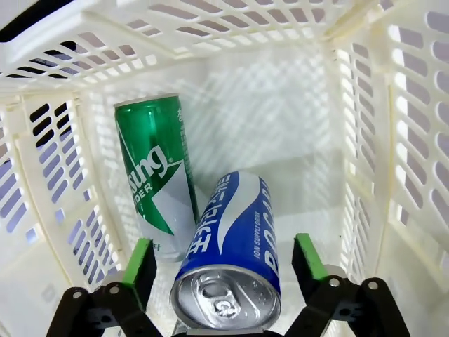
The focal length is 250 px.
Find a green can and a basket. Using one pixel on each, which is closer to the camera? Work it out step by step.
Green can: at (155, 168), depth: about 17.6 cm
Basket: at (414, 140), depth: about 9.0 cm
Compare the depths: 9.0 < 17.6
Answer: basket
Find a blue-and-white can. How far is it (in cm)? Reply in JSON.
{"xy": [235, 232], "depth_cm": 12.5}
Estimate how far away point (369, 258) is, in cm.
15.2
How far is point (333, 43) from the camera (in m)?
0.169
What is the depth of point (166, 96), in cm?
17.6
